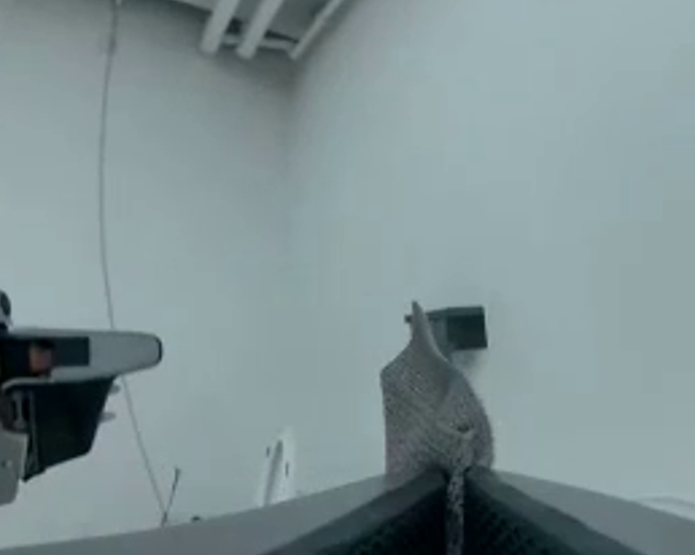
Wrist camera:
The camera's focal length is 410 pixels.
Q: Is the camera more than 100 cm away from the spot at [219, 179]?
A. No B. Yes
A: B
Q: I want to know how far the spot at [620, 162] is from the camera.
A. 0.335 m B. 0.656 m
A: B
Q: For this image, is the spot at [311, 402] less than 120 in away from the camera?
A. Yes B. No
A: A
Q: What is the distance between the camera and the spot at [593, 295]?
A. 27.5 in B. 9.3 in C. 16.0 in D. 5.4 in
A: A
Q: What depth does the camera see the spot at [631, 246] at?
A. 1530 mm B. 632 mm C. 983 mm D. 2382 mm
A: B
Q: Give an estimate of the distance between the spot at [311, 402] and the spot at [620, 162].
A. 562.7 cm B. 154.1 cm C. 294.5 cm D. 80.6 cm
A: B
